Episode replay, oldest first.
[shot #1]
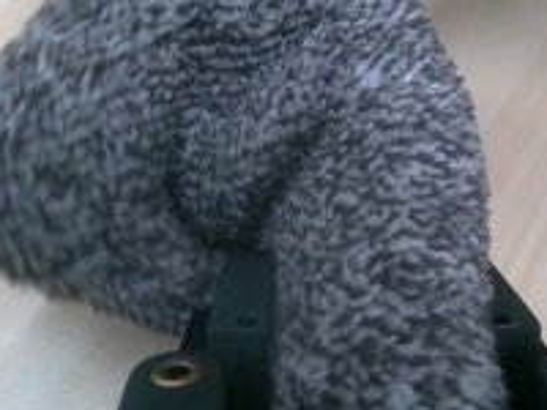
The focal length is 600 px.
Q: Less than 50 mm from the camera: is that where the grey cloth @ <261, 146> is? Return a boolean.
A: False
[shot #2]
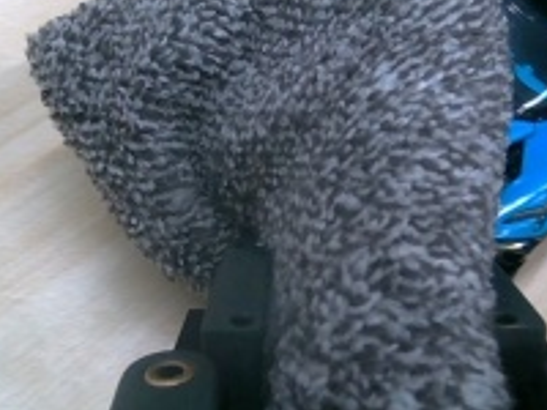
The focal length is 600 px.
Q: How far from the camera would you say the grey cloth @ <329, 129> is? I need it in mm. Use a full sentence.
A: In this image, the depth of the grey cloth @ <329, 129> is roughly 82 mm.
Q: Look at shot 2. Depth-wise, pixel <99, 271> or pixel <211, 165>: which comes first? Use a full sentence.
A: Comparing pixel <99, 271> with pixel <211, 165>, the nearer to the camera is pixel <211, 165>.
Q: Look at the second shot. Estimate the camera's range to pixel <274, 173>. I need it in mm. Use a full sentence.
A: Relative to the camera, pixel <274, 173> sits at a depth of 87 mm.
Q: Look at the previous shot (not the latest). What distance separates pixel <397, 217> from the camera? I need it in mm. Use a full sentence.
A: Pixel <397, 217> has a depth from the camera of 70 mm.
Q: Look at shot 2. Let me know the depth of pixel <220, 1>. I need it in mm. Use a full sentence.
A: In camera coordinates, pixel <220, 1> has a depth of 92 mm.
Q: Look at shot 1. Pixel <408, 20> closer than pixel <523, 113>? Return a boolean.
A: True
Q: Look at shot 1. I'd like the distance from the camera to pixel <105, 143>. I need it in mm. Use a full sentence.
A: Pixel <105, 143> sits 79 mm from the camera.
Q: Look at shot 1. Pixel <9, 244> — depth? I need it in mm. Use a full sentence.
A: From where the picture was taken, pixel <9, 244> is about 82 mm away.
